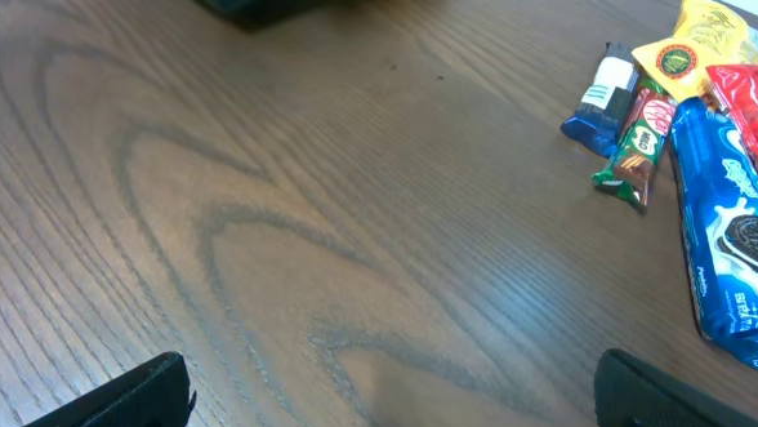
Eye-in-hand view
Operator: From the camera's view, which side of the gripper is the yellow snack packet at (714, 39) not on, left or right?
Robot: left
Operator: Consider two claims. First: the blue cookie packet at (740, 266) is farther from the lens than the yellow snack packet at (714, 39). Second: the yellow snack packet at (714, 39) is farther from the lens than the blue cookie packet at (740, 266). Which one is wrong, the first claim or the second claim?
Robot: the first claim
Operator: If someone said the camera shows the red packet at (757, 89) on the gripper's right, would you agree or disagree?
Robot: agree
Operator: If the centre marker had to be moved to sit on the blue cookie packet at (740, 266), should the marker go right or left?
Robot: right
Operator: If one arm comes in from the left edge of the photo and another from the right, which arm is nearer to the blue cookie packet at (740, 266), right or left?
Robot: right
